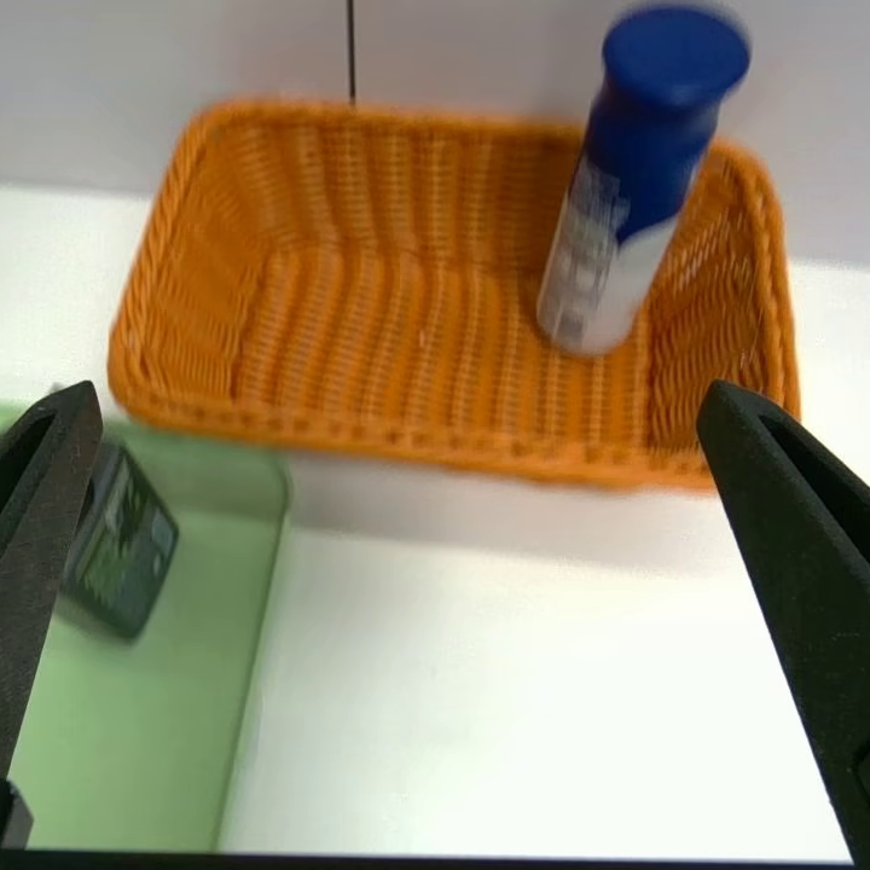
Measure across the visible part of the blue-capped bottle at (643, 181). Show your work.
Actual size ≈ 4.5 cm
Edge pixels: (582, 154), (684, 200)
Size in pixels = √((684 − 582)² + (200 − 154)²) = 112 px
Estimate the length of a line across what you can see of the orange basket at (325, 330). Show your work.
Actual size ≈ 29.5 cm
Edge pixels: (137, 255), (792, 330)
Size in pixels = √((792 − 137)² + (330 − 255)²) = 659 px
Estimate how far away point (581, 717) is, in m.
0.35
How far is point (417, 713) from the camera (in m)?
0.36
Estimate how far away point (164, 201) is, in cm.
38.8
